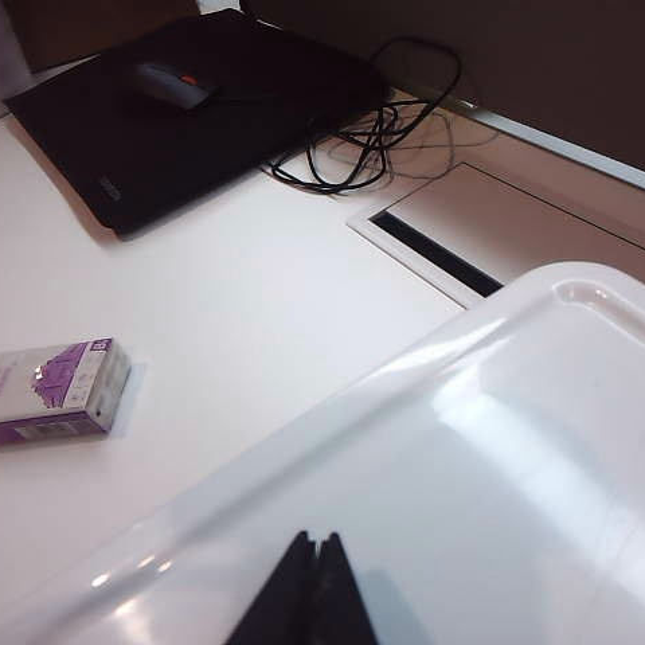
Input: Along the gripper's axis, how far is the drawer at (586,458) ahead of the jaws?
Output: around 12.2cm
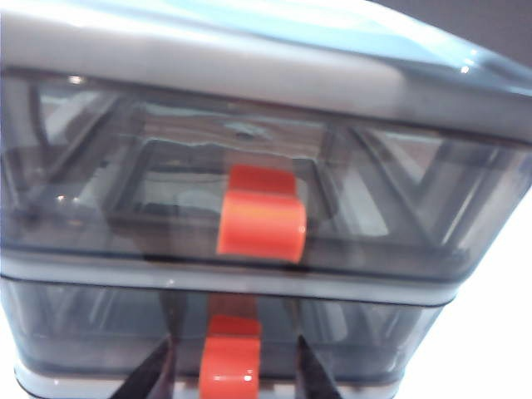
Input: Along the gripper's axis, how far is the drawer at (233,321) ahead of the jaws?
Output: around 0.9cm
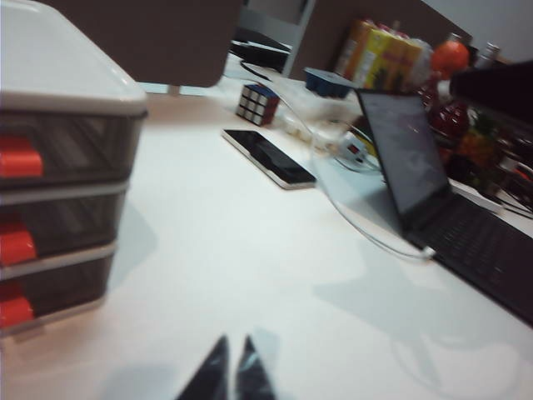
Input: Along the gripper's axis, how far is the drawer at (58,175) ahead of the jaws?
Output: around 11.3cm
